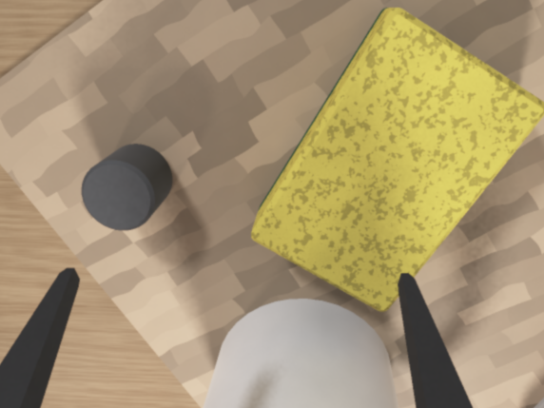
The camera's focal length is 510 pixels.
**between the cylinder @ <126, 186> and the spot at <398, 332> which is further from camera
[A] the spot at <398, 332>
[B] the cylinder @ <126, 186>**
[A]

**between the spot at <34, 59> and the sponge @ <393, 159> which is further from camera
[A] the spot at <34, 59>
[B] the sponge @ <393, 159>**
[A]

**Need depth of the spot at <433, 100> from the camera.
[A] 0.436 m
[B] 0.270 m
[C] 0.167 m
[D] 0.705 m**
[C]

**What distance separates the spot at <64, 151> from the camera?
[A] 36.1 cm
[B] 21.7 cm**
[B]

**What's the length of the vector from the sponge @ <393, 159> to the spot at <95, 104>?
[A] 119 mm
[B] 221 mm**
[A]

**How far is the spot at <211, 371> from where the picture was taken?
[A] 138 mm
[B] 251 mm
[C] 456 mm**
[B]

